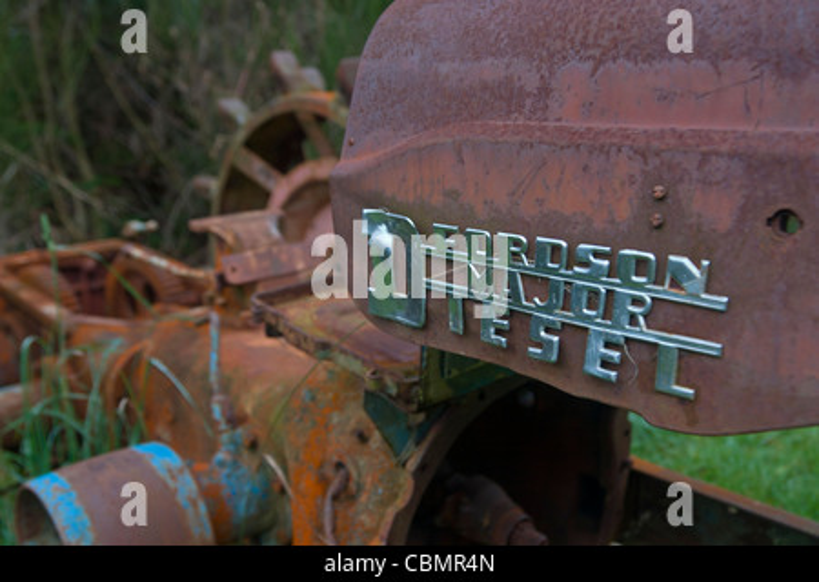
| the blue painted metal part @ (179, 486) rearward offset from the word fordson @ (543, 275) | 0.51 m |
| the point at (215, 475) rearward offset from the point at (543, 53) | 0.57 m |
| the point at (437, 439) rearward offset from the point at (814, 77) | 0.48 m |
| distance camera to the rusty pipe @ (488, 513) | 1.71 m |
